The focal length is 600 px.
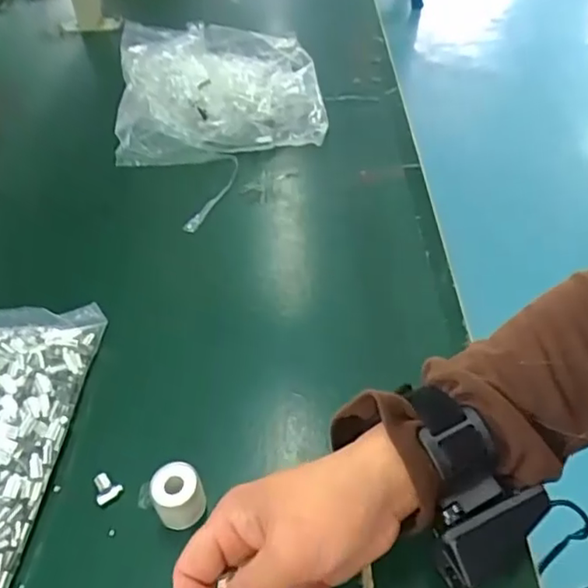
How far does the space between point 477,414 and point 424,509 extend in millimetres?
57

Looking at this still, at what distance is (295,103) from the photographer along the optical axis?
699 mm

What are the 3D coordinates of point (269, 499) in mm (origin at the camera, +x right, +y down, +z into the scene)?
(-12, 102, 297)

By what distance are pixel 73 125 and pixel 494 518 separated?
72.2 cm

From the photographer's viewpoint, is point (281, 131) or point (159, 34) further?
point (159, 34)

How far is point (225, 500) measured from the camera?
30.2 centimetres

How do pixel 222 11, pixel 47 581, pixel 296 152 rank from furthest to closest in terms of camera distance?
pixel 222 11, pixel 296 152, pixel 47 581

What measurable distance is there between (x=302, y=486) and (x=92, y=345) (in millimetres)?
249

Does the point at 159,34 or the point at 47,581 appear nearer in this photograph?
the point at 47,581

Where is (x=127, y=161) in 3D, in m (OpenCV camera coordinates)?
(-0.181, -0.145, 0.655)

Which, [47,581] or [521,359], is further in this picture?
[47,581]

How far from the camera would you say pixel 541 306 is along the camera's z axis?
33.7cm

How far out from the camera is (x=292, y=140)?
2.203 feet

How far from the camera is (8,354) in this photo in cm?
44.1

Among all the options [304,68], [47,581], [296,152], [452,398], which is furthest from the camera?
[304,68]

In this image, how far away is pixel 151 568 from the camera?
363 mm

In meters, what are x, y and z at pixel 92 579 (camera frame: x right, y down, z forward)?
(-0.120, 0.171, 0.360)

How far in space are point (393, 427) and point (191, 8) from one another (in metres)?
0.924

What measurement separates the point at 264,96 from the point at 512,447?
0.500 m

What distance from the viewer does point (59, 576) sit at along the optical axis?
0.361m

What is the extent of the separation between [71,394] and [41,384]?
23 mm

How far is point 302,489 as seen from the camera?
0.293 m

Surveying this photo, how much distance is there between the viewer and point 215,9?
99.5cm
